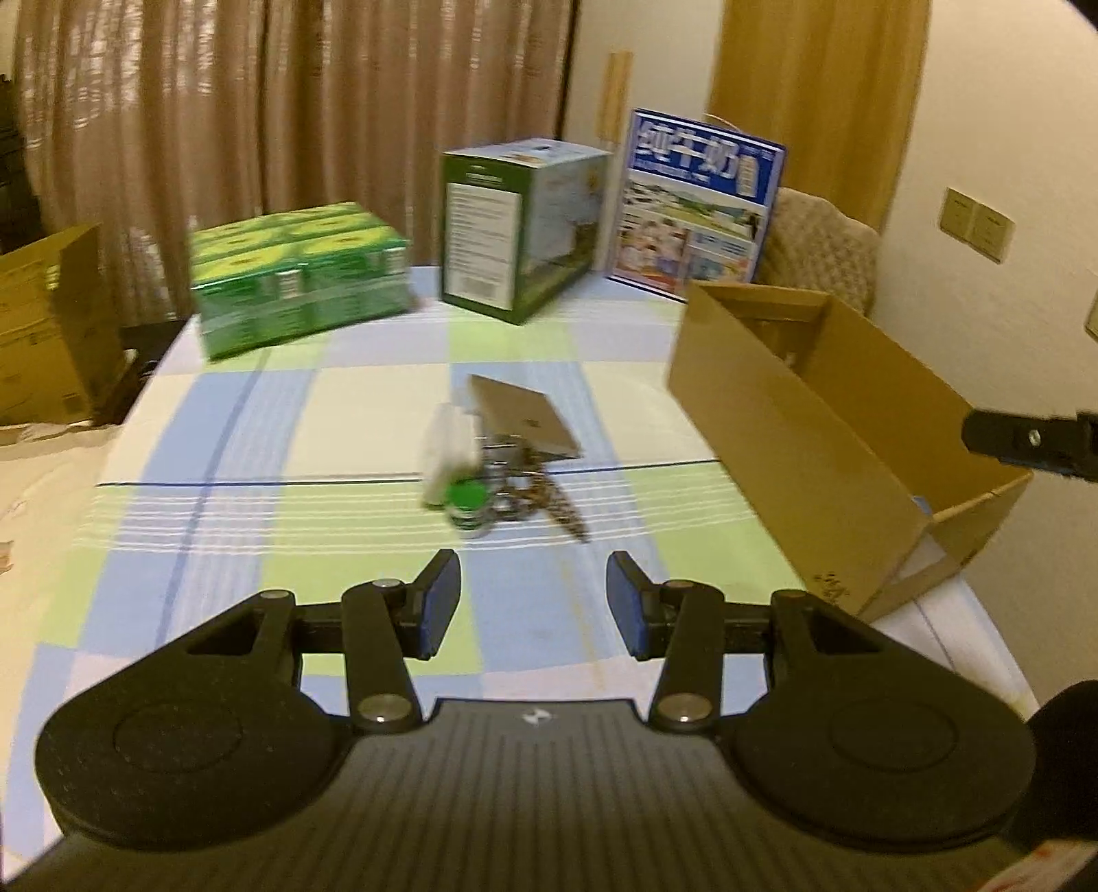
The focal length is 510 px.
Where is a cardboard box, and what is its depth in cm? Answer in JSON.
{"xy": [817, 440], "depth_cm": 33.2}
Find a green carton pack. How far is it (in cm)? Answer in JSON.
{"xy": [299, 278], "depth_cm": 50.9}
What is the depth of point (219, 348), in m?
0.494
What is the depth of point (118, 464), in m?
0.367
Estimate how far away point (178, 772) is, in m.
0.039
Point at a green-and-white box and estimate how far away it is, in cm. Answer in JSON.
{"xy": [522, 220], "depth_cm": 54.5}
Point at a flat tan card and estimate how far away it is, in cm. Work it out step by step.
Pixel: (526, 416)
Edges: (470, 395), (578, 442)
Apparent span = √((578 − 470)² + (442 − 395)²) = 118 px
Physical span ≈ 10.5 cm
Distance = focal length × physical span ÷ apparent span = 510 × 10.5 ÷ 118 = 45.4 cm
